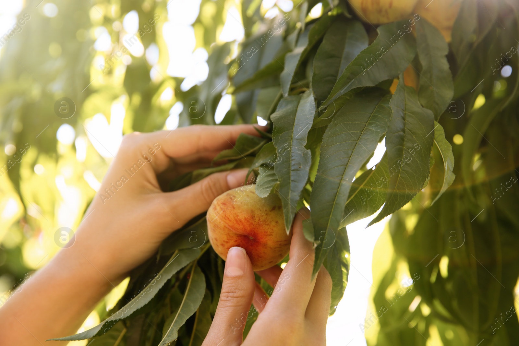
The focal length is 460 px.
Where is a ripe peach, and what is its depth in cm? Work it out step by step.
Pixel: (248, 226)
Opposite edges: (213, 202), (288, 252)
Apparent size = sqrt((288 - 213)^2 + (252 - 202)^2) = 90 px
Real size ≈ 6.7 cm
Depth = focal length * real size / apparent size = 460 * 6.7 / 90 = 34.2 cm
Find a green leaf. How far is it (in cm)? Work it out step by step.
Pixel: (345, 160)
Opposite edges: (314, 273), (372, 88)
Apparent size = sqrt((372 - 314)^2 + (273 - 88)^2) = 194 px
Real size ≈ 11.7 cm
Depth = focal length * real size / apparent size = 460 * 11.7 / 194 = 27.7 cm
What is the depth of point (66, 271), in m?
0.459
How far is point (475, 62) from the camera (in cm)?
41.4
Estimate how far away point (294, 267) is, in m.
0.304
